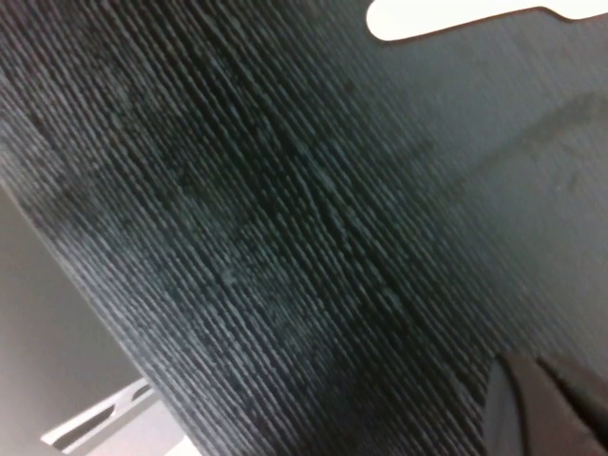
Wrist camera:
Relative to the camera, the black table at (286, 247) sits at a depth of 31.1 centimeters.
The camera is separated from pixel (418, 67) by 31.3 centimeters.
A straight line from the black table at (286, 247) to pixel (33, 161) would be 13.9 centimeters long.
Pixel (33, 161) appears at a camera distance of 30.3 centimeters.
